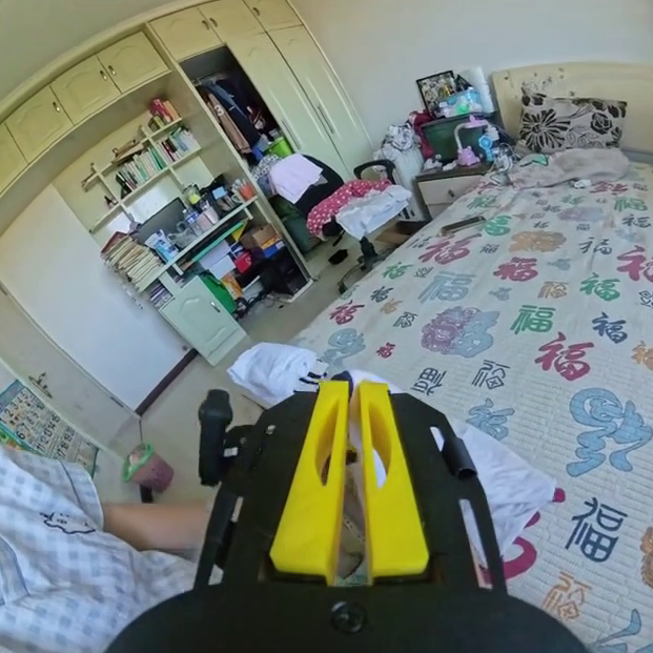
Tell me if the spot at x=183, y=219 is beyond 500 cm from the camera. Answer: No.
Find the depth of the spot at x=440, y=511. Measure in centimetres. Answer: 5.9 cm or so.
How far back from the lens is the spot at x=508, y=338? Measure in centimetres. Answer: Maybe 57.7 cm.
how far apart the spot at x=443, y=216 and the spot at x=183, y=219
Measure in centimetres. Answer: Best guess: 210.8 cm.
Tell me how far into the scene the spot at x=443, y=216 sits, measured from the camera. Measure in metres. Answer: It's 1.336 m away.
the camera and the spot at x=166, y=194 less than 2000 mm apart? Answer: No.
